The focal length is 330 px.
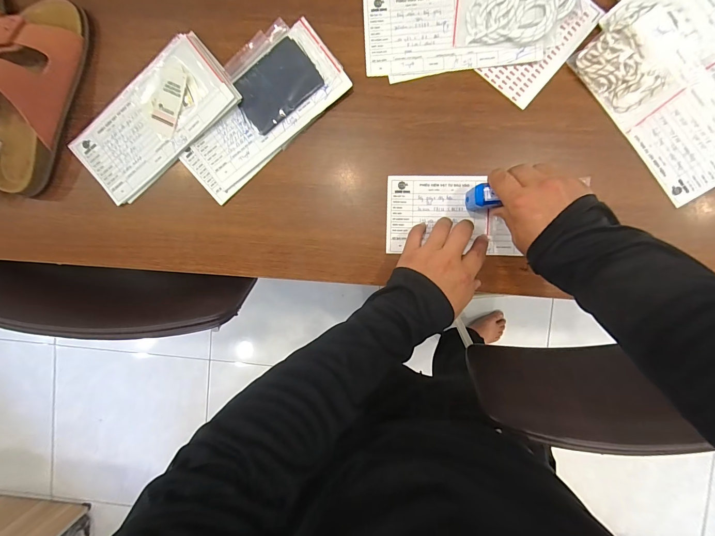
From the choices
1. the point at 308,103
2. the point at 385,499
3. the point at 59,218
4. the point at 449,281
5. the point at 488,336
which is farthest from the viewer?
the point at 488,336

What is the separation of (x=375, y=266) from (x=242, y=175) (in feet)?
0.694

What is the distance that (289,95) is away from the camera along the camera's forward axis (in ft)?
1.365

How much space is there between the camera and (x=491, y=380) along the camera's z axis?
1.482 feet

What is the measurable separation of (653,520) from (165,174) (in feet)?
5.899

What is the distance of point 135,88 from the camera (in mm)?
435

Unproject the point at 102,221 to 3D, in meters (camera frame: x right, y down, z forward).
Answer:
(-0.350, -0.064, 0.456)

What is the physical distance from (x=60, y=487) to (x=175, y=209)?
1.381 m

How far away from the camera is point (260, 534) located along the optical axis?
206 millimetres

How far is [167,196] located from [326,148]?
223 mm

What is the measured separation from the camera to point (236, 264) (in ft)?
1.452

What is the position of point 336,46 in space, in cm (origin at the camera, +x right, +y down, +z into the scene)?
(-2.6, -27.6, 41.3)

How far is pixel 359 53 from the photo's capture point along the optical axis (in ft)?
1.361

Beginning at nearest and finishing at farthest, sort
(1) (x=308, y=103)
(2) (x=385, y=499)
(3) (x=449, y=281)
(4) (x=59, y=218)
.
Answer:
1. (2) (x=385, y=499)
2. (3) (x=449, y=281)
3. (1) (x=308, y=103)
4. (4) (x=59, y=218)

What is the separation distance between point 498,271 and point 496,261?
0.046 ft

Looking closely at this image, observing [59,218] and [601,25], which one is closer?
[601,25]

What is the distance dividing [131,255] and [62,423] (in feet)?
4.004

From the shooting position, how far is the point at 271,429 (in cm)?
24.6

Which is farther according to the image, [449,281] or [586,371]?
[586,371]

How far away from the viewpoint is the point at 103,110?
44.3 centimetres

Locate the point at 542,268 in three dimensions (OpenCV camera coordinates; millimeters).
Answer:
(177, 0, 317)

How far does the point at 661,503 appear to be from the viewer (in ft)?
3.816
